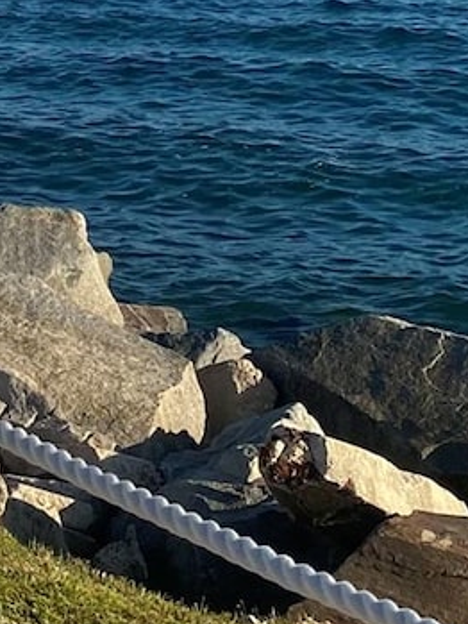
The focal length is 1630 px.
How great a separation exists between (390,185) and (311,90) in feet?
15.9

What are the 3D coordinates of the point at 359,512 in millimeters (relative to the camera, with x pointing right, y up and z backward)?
(557, -883, -7254)

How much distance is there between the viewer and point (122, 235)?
15.6m

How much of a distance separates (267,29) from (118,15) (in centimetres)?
314

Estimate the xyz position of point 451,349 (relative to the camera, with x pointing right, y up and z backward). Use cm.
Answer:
(124, -21, -932)

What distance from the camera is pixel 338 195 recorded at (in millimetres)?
16641

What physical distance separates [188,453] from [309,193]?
8036 mm

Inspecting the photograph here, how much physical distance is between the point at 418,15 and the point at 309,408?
1822 cm

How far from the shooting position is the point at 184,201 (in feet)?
54.3

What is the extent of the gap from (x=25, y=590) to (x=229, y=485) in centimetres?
278

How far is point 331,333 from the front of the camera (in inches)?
393

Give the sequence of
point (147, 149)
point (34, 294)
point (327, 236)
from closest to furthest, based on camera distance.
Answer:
point (34, 294)
point (327, 236)
point (147, 149)

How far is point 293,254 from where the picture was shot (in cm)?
1494

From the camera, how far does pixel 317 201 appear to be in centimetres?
1649

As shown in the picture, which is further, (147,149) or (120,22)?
(120,22)

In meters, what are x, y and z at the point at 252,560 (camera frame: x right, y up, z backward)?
(0.03, -0.44, -2.89)

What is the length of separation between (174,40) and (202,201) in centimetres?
898

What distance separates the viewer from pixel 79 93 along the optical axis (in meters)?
21.5

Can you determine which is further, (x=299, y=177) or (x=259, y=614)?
(x=299, y=177)

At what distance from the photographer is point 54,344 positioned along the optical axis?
30.3 ft

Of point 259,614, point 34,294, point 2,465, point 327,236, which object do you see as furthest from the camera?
point 327,236

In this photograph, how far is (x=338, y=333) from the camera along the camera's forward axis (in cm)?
998
